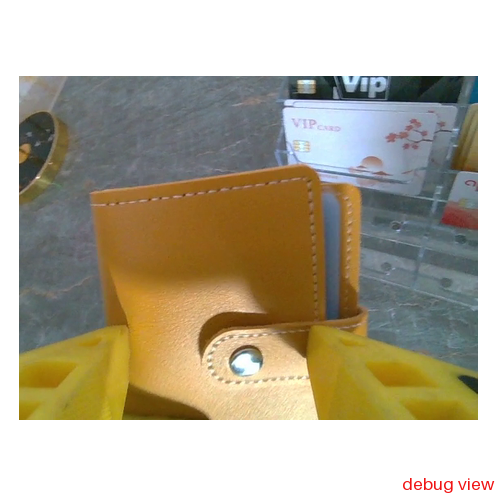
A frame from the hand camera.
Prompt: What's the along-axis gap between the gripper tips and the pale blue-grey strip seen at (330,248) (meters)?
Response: About 0.008 m

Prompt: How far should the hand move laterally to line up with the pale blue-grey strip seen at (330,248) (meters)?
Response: 0.031 m to the right

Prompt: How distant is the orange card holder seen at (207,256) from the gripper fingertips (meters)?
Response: About 0.026 m

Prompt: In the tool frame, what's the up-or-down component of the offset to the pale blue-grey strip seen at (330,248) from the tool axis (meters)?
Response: 0.027 m up

